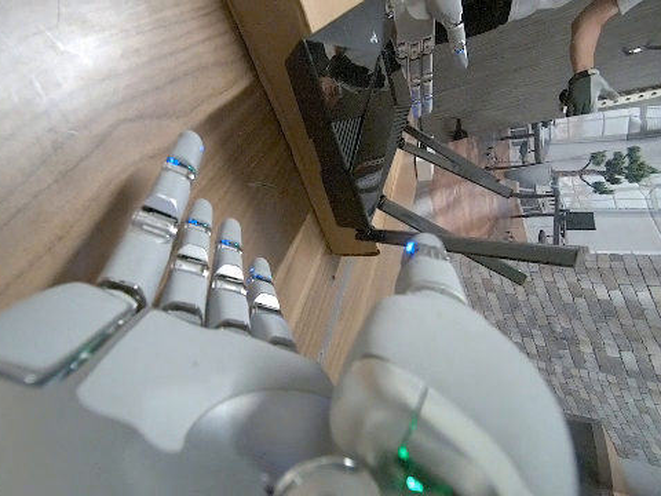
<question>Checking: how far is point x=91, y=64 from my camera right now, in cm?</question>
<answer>Point x=91, y=64 sits about 14.0 cm away.</answer>
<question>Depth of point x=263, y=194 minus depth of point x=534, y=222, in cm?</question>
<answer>Roughly -56.9 cm.</answer>
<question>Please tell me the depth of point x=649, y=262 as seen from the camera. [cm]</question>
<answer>Roughly 68.0 cm from the viewpoint.</answer>
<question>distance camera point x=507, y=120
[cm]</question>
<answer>Its depth is about 207.2 cm.</answer>
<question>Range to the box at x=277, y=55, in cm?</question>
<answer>It's 25.4 cm away.</answer>
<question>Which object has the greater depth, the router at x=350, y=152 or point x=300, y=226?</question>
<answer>Point x=300, y=226, by depth.</answer>
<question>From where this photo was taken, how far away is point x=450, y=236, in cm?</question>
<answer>Looks like 22.5 cm.</answer>
